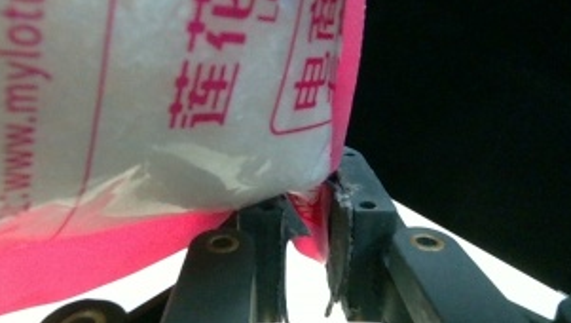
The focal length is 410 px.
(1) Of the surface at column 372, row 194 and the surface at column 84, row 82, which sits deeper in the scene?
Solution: The farther one is the surface at column 372, row 194.
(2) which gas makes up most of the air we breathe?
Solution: nitrogen
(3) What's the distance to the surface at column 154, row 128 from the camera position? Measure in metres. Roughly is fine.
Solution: The surface at column 154, row 128 sits about 0.05 m away.
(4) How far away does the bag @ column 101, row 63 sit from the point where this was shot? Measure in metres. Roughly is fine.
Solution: Around 0.04 m.
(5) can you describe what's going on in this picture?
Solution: a dark gripper is holding the edge of a shiny plastic bag printed with chinese characters and part of a web address. the bag has white and pink areas and fills much of the upper left. behind it there's a bright white surface below and a very dark area on the right.
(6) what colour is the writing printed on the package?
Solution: pinkish red
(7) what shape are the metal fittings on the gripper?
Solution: round, like little rings
